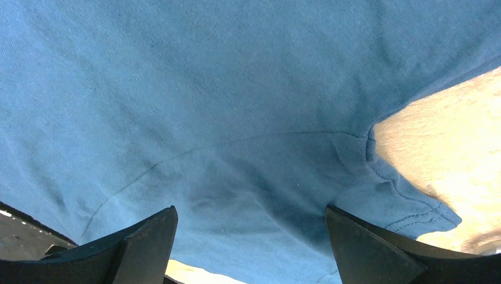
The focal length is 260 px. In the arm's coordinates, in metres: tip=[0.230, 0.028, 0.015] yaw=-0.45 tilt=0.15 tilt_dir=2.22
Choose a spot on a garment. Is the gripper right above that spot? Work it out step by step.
Garment: pixel (201, 106)
Spot straight below the gripper: (252, 201)
Offset right in the picture ≈ -0.024 m
Offset up in the picture ≈ 0.059 m
Picture right, in the arm's axes = (cos(yaw), sin(yaw)) = (cos(-0.45), sin(-0.45)) = (0.900, -0.435)
Picture up, in the arm's axes = (-sin(yaw), cos(yaw)) = (0.435, 0.900)
Move = offset right * picture right + offset up * picture up = -0.024 * (0.900, -0.435) + 0.059 * (0.435, 0.900) = (0.004, 0.064) m
Target = tip + move = (0.230, 0.028) + (0.004, 0.064) = (0.234, 0.092) m
Length of the move = sqrt(0.004^2 + 0.064^2) = 0.064 m
Lined up (within 0.02 m)? 0.064 >= 0.02, so no
